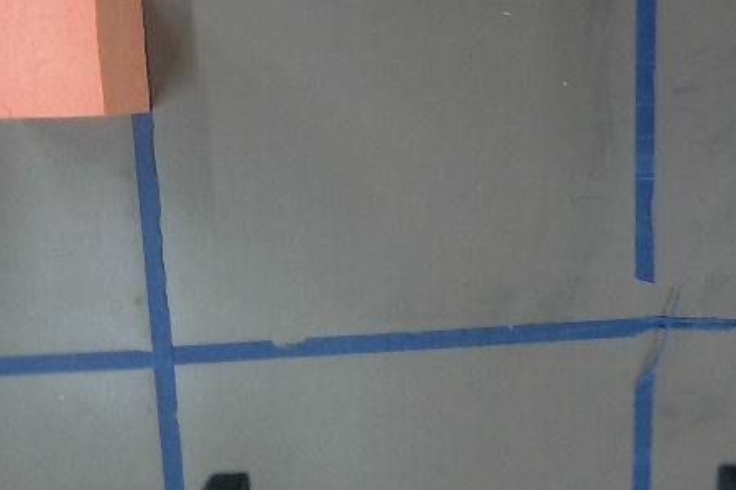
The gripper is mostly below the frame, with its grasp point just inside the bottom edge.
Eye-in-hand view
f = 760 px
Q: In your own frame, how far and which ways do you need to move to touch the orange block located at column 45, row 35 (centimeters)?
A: The arm brings its fingertips to the orange block located at column 45, row 35 by translating the gripper 16.0 centimetres to the left, 11.1 centimetres up and 14.6 centimetres forward.
